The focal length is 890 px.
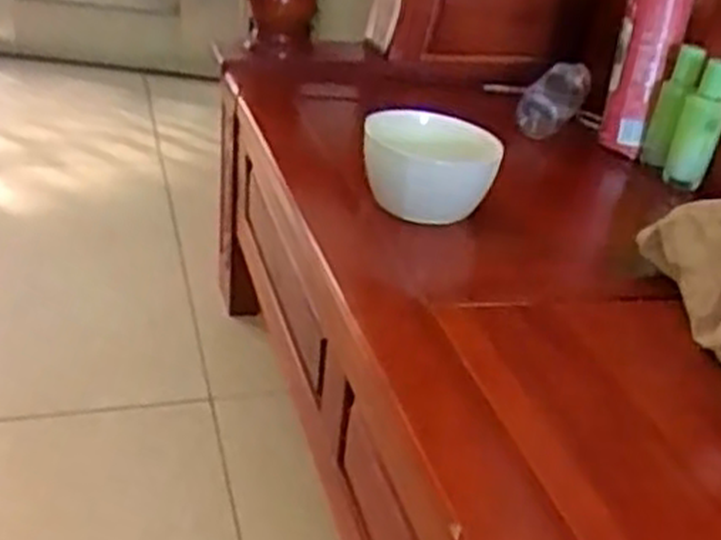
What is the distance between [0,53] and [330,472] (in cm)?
158.2

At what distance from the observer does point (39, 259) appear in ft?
4.851

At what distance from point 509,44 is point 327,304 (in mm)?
614

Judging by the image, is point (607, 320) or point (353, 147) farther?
point (353, 147)

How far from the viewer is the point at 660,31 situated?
1.081 meters

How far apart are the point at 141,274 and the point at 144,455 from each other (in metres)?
0.415

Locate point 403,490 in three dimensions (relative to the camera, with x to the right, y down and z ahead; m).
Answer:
(0.032, 0.166, 0.662)

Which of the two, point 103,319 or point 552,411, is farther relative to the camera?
point 103,319

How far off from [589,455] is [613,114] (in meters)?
0.675

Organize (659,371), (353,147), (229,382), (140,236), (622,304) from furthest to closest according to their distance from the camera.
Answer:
1. (140,236)
2. (229,382)
3. (353,147)
4. (622,304)
5. (659,371)

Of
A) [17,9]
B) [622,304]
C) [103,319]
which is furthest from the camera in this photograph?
[17,9]

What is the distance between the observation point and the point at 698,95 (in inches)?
40.70

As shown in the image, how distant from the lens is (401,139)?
945mm

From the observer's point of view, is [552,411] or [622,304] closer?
[552,411]

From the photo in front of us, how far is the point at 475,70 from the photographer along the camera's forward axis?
1.288m

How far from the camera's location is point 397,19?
4.023 ft

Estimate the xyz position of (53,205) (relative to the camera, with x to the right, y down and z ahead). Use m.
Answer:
(-0.532, -0.112, 1.577)

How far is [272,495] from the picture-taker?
1030 mm

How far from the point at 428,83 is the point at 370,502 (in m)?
0.639

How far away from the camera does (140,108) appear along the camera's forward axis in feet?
6.389

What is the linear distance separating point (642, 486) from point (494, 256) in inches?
12.84

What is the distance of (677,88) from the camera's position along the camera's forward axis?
107.7 cm

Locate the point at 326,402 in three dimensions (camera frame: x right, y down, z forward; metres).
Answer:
(-0.033, 0.130, 0.867)
